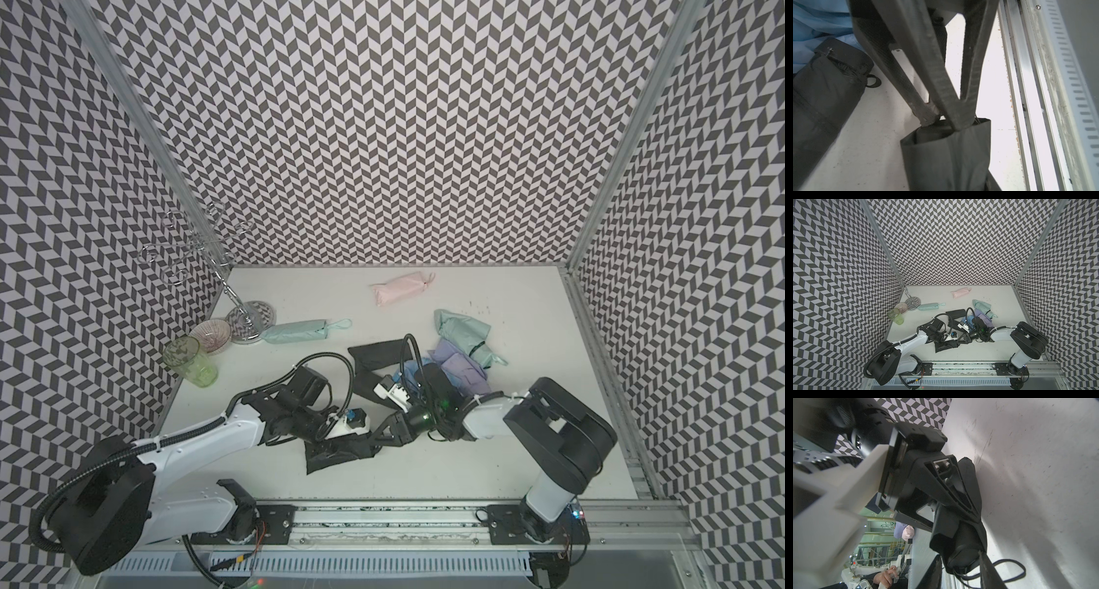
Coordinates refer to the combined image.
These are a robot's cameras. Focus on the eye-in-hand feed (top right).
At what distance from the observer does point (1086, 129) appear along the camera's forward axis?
0.544 ft

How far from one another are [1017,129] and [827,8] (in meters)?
0.247

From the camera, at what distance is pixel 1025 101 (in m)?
0.173

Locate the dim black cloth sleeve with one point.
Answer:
[946, 152]

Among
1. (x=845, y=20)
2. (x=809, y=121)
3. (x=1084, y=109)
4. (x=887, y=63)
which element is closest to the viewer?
(x=887, y=63)

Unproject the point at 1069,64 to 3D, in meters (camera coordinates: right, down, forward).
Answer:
(0.205, -0.049, 0.196)

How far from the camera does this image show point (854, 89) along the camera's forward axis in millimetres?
133

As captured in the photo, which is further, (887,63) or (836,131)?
(836,131)

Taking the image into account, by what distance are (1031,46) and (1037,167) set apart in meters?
0.175

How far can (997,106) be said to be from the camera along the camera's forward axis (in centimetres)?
16.5

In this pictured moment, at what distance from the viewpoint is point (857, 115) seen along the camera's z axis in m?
0.141

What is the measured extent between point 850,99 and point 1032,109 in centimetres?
23.2

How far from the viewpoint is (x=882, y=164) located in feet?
0.425

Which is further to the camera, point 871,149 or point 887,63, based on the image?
point 871,149

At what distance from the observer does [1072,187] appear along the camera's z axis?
5.61 inches

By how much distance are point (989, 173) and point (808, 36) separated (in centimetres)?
22.1

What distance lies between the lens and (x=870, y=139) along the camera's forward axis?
13.5 cm

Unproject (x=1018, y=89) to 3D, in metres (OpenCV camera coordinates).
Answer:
(0.107, -0.008, 0.175)
